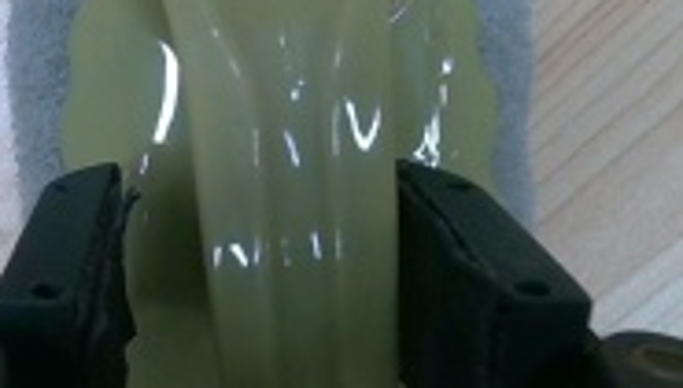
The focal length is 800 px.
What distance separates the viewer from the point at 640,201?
15.2 cm

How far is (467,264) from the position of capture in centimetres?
8.1

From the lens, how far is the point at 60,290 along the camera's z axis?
7.1 centimetres

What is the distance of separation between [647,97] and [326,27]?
0.084m

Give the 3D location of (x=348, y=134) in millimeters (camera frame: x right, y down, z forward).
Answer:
(0, -6, 86)

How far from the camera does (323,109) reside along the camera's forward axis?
8.5 centimetres

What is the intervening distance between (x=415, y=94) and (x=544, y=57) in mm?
48

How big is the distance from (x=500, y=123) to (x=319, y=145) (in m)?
0.068

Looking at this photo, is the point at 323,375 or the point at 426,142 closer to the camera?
the point at 323,375

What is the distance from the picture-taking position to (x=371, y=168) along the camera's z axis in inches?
3.42

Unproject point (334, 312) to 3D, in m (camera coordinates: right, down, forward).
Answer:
(-0.001, 0.012, 0.086)

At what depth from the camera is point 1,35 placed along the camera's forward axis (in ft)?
0.435

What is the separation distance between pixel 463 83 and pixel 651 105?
0.052 meters

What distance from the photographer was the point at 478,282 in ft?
0.260

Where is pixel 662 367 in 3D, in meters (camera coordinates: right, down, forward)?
(0.027, 0.015, 0.077)

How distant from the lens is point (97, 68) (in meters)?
0.104

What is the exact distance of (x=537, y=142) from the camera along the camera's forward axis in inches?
5.84

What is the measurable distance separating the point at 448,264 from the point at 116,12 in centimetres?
5.1

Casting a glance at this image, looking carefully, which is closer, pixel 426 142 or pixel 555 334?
pixel 555 334
